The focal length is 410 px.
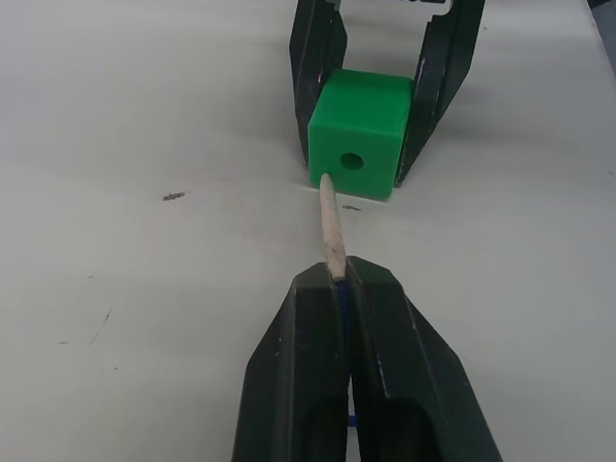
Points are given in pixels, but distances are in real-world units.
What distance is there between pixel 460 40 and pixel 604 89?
0.10 metres

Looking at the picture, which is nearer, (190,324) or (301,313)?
(301,313)

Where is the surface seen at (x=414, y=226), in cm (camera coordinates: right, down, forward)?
(3.7, -0.1, 14.2)

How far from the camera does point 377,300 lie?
0.07 meters

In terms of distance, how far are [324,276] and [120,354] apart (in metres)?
0.07

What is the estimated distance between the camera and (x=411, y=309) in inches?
2.81

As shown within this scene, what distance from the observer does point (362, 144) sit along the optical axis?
0.13m

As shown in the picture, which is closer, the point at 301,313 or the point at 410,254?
the point at 301,313

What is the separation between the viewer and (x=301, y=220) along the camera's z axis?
143mm

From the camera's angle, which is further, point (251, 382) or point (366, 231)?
point (366, 231)

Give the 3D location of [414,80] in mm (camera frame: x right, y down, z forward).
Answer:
(36, -51, 138)

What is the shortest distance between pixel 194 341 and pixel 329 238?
49 mm

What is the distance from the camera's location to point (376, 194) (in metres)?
0.14

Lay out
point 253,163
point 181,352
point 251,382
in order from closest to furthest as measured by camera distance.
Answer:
point 251,382
point 181,352
point 253,163

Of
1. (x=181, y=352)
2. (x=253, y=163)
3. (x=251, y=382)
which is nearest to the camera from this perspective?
(x=251, y=382)

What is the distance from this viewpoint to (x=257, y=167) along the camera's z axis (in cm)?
15.7

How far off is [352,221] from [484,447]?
95 mm

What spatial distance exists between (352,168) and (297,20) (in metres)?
0.06

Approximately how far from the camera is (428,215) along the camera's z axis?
14.4cm

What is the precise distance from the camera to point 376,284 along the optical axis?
0.248 feet

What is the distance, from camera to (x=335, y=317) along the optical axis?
0.228ft

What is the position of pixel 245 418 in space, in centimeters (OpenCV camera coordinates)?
(-0.9, 2.7, 5.9)

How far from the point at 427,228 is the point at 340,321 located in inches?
3.20
